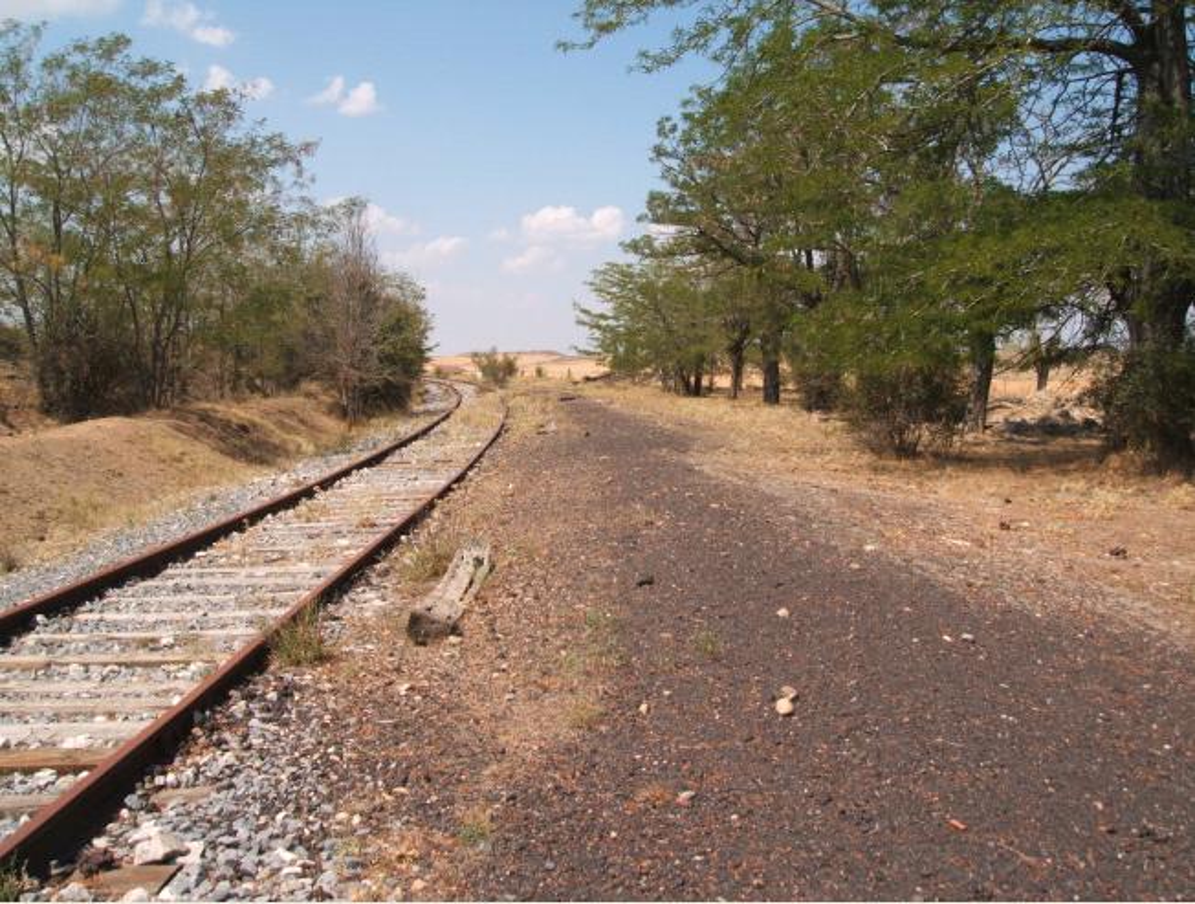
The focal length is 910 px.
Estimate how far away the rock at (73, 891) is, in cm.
335.7
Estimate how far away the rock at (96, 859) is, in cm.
359.0
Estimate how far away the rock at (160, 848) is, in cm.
366.2
